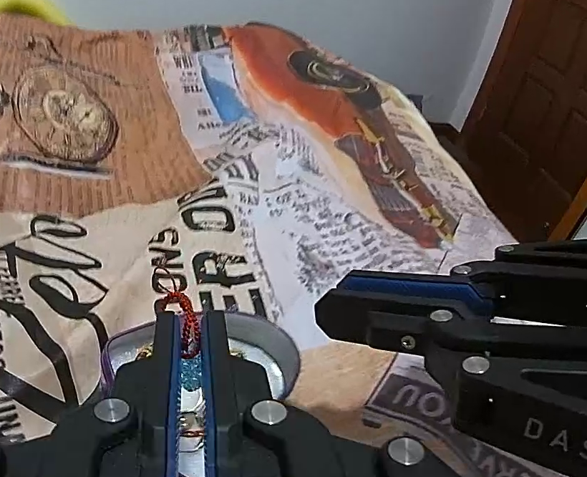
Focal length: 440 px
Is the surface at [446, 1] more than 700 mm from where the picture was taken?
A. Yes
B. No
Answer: A.
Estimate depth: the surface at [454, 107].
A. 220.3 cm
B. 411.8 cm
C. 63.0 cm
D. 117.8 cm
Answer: A.
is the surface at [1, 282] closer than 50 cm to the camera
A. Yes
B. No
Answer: A.
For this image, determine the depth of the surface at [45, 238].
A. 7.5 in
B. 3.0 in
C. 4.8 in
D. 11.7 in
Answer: D.
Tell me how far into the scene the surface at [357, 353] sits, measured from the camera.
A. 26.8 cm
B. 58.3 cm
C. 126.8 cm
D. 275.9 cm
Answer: A.
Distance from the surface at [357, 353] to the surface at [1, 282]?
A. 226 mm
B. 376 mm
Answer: A.
